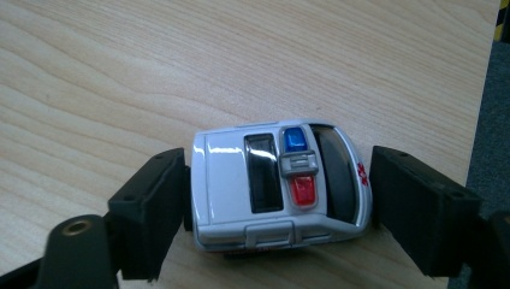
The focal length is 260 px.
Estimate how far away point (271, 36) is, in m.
0.132
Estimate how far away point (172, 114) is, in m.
0.117
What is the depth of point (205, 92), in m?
0.121
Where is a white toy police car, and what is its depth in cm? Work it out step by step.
Position in the image: (229, 175)
Edges: (191, 191), (367, 178)
Apparent size = sqrt((367 - 191)^2 + (191 - 178)^2) = 176 px
Physical size: about 5.1 cm
Depth = focal length * physical size / apparent size = 260 * 5.1 / 176 = 7.5 cm
